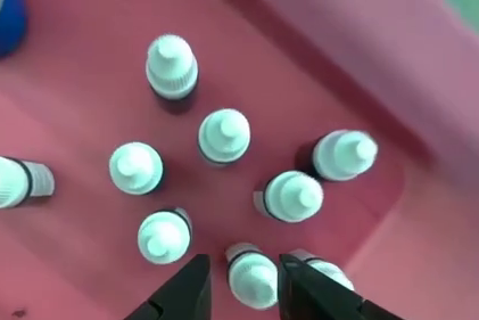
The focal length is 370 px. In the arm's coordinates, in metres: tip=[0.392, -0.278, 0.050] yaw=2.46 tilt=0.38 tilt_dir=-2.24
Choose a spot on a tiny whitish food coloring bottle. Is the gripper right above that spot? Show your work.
Tiny whitish food coloring bottle: pixel (164, 232)
Going straight down, the gripper lands at: (245, 262)
Offset right in the picture: about -0.025 m
Offset up in the picture: about 0.009 m
Picture right, in the arm's axes = (cos(yaw), sin(yaw)) = (cos(2.46), sin(2.46)) = (-0.777, 0.630)
Picture up, in the arm's axes = (-sin(yaw), cos(yaw)) = (-0.630, -0.777)
Move = offset right * picture right + offset up * picture up = -0.025 * (-0.777, 0.630) + 0.009 * (-0.630, -0.777) = (0.014, -0.023) m
Goal = tip + move = (0.392, -0.278) + (0.014, -0.023) = (0.406, -0.301) m
Length of the move = sqrt(0.014^2 + (-0.023)^2) = 0.027 m
Lined up (within 0.02 m)? 0.027 >= 0.02, so no
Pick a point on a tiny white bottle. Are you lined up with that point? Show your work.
Tiny white bottle: pixel (224, 133)
Going straight down, the gripper lands at: (245, 262)
Offset right in the picture: about -0.007 m
Offset up in the picture: about 0.040 m
Picture right, in the arm's axes = (cos(yaw), sin(yaw)) = (cos(2.46), sin(2.46)) = (-0.777, 0.630)
Picture up, in the arm's axes = (-sin(yaw), cos(yaw)) = (-0.630, -0.777)
Move = offset right * picture right + offset up * picture up = -0.007 * (-0.777, 0.630) + 0.040 * (-0.630, -0.777) = (-0.020, -0.035) m
Goal = tip + move = (0.392, -0.278) + (-0.020, -0.035) = (0.372, -0.313) m
Length of the move = sqrt((-0.020)^2 + (-0.035)^2) = 0.040 m
Lined up (within 0.02 m)? 0.040 >= 0.02, so no
